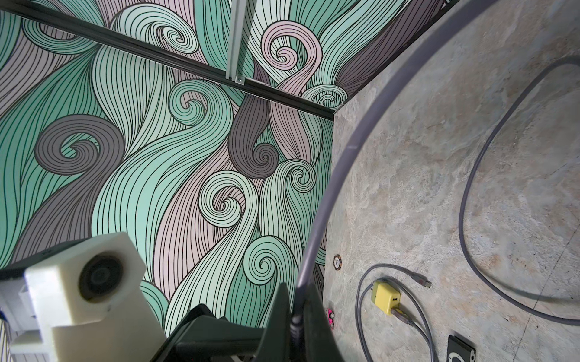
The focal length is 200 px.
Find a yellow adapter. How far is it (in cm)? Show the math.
Location: (385, 297)
Opposite edges: (376, 306), (392, 286)
Apparent span = √((392 − 376)² + (306 − 286)²) = 26 px
Real span ≈ 4.6 cm
Depth = focal length × real span / apparent span = 200 × 4.6 / 26 = 35.4 cm
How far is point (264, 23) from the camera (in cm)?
49.9
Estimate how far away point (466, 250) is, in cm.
29.5
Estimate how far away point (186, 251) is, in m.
0.55
